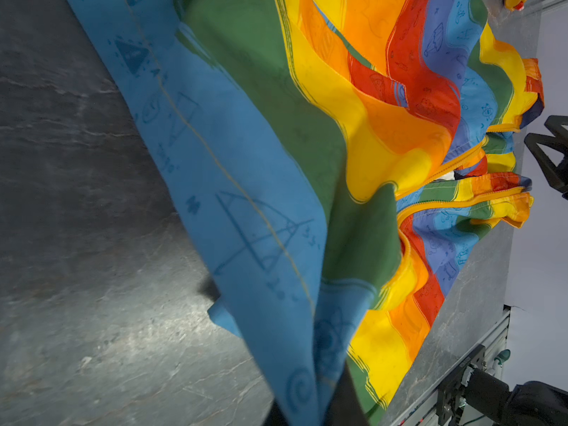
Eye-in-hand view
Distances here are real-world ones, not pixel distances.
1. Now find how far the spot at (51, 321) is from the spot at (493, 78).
0.398 m
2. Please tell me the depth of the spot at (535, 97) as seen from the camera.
0.275 m
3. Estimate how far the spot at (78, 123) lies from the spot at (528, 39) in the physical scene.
0.769 m
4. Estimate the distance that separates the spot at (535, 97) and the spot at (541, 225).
0.420 m
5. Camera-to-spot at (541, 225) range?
0.518 m
